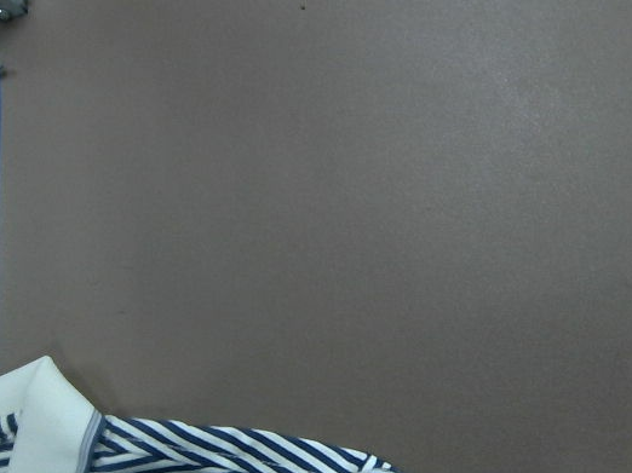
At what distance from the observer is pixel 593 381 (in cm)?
21.5

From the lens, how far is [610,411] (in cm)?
21.1

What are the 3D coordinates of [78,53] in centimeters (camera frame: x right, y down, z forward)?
(-13.5, -10.4, 31.8)

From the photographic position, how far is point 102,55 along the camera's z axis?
0.314 metres

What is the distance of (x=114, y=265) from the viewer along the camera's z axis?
0.909ft

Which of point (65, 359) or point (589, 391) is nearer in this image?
point (589, 391)

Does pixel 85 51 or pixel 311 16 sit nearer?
pixel 311 16

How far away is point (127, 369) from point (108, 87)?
0.152 m

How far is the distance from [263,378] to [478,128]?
0.147 meters

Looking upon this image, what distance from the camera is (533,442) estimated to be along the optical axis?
0.214 metres

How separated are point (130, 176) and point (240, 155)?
6.0cm

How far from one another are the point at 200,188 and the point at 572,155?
172 mm

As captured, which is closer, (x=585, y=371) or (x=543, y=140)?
(x=585, y=371)

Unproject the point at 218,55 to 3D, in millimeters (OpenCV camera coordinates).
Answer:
(-52, -96, 295)

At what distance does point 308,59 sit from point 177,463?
197 millimetres

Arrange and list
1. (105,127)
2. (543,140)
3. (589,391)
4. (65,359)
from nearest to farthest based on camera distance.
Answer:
(589,391) → (543,140) → (65,359) → (105,127)

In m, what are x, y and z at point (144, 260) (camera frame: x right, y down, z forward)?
(-0.083, 0.012, 0.274)

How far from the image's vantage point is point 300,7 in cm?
29.1

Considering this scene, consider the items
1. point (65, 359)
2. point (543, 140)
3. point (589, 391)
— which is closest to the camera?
point (589, 391)

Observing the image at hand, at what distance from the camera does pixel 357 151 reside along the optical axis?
0.262 m

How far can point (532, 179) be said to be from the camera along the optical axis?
9.43 inches

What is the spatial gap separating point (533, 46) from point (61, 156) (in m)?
0.246

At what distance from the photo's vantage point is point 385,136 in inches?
10.27
